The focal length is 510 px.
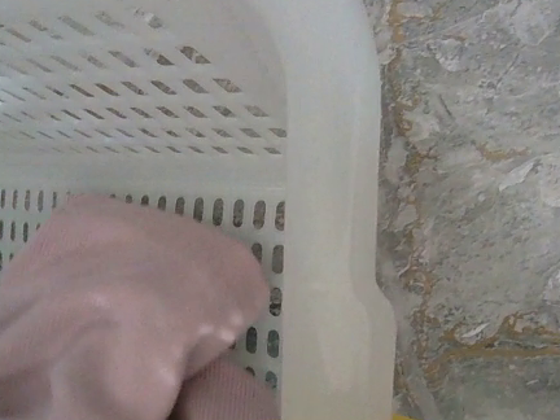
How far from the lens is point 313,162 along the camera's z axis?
67 mm

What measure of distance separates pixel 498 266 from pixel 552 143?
0.05 metres

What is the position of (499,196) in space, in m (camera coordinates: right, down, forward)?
(0.080, -0.005, 0.178)

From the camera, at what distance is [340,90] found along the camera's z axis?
67 millimetres

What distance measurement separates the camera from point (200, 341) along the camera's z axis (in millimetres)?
164

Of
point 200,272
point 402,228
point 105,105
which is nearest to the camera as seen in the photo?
point 105,105

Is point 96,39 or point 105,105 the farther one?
point 105,105

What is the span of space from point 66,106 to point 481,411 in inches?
6.76

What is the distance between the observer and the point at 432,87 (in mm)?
192

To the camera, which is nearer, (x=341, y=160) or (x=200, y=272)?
(x=341, y=160)

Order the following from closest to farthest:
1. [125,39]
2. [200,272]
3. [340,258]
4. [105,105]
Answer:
[340,258]
[125,39]
[105,105]
[200,272]

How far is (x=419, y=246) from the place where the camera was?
0.19 meters

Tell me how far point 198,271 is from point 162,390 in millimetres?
39

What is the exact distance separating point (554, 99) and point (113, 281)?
0.16 metres

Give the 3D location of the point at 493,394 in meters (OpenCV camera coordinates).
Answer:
(0.078, 0.067, 0.173)

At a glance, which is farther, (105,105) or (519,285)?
(519,285)

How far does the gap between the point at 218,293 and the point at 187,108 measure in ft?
0.20

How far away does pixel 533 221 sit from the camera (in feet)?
0.56

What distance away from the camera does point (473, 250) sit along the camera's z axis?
0.18 metres

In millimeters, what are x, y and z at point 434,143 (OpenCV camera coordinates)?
(59, -25, 190)

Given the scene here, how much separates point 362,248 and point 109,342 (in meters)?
0.11

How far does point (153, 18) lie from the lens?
0.10 m

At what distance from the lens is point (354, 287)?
0.212 ft
